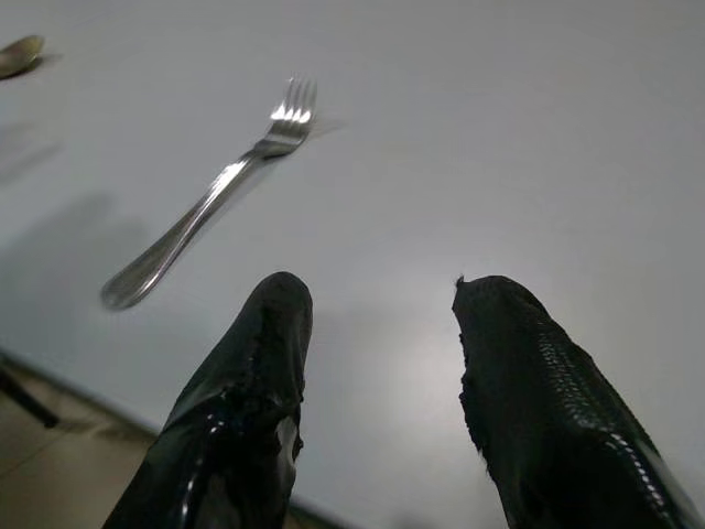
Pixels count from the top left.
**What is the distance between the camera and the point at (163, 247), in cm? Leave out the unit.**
20.6

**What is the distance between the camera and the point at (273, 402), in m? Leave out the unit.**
0.062

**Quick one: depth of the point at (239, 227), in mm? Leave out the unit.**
213

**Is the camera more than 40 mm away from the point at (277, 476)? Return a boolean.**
True

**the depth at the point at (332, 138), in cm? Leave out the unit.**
25.4

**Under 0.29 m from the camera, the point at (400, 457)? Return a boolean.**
True

